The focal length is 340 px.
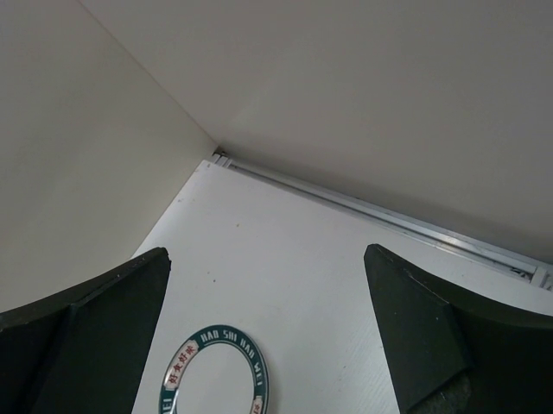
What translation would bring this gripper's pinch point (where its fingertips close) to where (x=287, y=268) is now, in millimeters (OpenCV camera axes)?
(19, 72, 377)

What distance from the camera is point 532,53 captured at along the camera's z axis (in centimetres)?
21.9

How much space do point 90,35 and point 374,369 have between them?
65.1cm

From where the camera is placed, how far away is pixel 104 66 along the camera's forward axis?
581 mm

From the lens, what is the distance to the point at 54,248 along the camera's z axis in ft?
2.05

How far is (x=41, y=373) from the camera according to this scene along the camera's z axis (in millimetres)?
70

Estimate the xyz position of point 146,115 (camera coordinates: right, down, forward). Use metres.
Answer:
(-0.256, -0.184, 0.662)

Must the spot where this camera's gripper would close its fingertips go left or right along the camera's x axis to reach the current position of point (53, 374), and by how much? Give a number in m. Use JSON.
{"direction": "left", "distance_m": 0.044}

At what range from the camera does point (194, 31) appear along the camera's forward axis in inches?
16.81

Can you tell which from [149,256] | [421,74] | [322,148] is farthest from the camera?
[322,148]

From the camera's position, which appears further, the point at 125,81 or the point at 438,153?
the point at 125,81

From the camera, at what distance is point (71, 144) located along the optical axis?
1.926ft

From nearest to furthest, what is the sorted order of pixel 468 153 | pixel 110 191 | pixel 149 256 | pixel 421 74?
pixel 149 256
pixel 421 74
pixel 468 153
pixel 110 191

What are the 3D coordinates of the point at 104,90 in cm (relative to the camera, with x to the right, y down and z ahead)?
(-30.4, -20.8, 59.5)

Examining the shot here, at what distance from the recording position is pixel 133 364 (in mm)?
112

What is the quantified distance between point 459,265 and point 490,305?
38.8 cm

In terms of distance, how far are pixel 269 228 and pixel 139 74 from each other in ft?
1.23

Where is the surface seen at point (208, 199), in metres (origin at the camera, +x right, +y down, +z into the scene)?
(-0.141, -0.020, 0.695)

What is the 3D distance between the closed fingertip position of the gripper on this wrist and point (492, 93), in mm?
233

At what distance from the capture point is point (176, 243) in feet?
2.20

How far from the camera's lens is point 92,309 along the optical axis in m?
0.09

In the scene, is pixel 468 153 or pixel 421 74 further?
pixel 468 153

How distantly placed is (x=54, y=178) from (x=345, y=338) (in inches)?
21.42

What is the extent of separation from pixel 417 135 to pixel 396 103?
4.8cm

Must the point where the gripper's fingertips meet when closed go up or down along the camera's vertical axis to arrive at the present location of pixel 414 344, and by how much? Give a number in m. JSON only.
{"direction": "down", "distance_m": 0.019}

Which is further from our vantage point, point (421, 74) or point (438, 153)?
point (438, 153)
